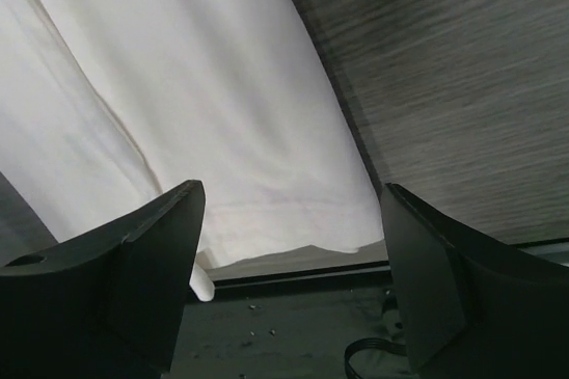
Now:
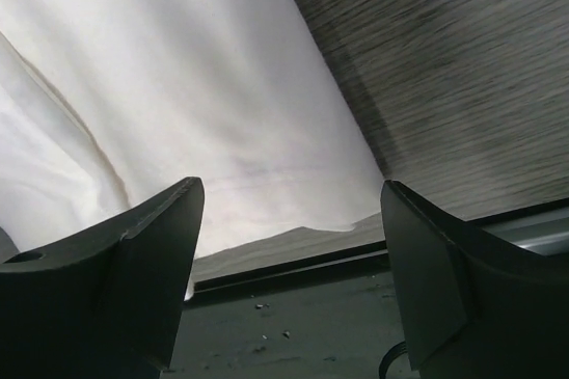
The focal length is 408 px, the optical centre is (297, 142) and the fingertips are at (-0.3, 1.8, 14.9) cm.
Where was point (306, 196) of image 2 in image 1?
[320, 223]
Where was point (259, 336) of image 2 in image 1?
[247, 333]
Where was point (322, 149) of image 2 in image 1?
[336, 185]
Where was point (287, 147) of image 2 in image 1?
[307, 182]
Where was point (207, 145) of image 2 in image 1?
[237, 176]
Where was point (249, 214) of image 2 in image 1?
[269, 232]
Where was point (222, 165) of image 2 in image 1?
[251, 191]
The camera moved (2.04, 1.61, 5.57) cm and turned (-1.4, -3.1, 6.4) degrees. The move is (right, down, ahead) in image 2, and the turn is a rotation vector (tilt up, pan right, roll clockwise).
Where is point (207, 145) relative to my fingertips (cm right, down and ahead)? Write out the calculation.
Same point in image 1: (237, 176)
Lens distortion: small
Corrected for the turn = (237, 176) rotated by (1.4, 3.1, -6.4) degrees = (263, 171)
Disparity in x = 263 − 207 = 56 px
Pixels from centre = 263 − 297 = -34 px
Depth = (focal length × move right − pixels from centre × move ahead) ÷ disparity = (408 × 2.04 − (-34) × 5.57) ÷ 56 = (832.32 − (-189.38)) ÷ 56 = 1021.7 ÷ 56 = 18.2 cm
Right of the camera = (x − centre x) × depth ÷ focal length = (207 − 297) × 18.2 ÷ 408 = -4.0 cm
Down from the camera = (y − centre y) × depth ÷ focal length = (145 − 142) × 18.2 ÷ 408 = 0.1 cm
Offset = (right, down, depth) − fingertips = (-4.0, 0.1, 18.2) − (-0.3, 1.8, 14.9) = (-3.7, -1.7, 3.3) cm
Between the fingers? no
